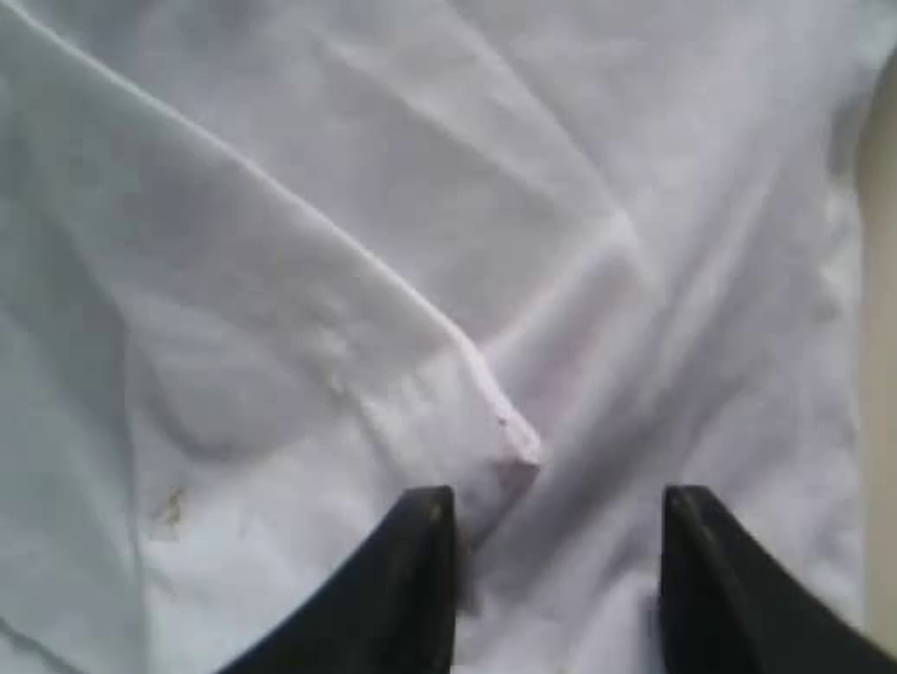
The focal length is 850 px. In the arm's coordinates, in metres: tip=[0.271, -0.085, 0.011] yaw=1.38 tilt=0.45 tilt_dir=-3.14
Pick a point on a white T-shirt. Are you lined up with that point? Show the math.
White T-shirt: pixel (367, 220)
Going straight down, the gripper lands at: (567, 538)
Offset right in the image ≈ -0.032 m
Offset up in the image ≈ 0.048 m
Image right, in the arm's axes = (cos(yaw), sin(yaw)) = (cos(1.38), sin(1.38)) = (0.190, 0.982)
Image up, in the arm's axes = (-sin(yaw), cos(yaw)) = (-0.982, 0.190)
Move = offset right · image right + offset up · image up = -0.032 · (0.190, 0.982) + 0.048 · (-0.982, 0.190) = (-0.053, -0.022) m
Goal = tip + move = (0.271, -0.085) + (-0.053, -0.022) = (0.218, -0.107) m
Length of the move = √((-0.053)² + (-0.022)²) = 0.057 m
Lined up (within 0.02 m)? 0.057 ≥ 0.02, so no
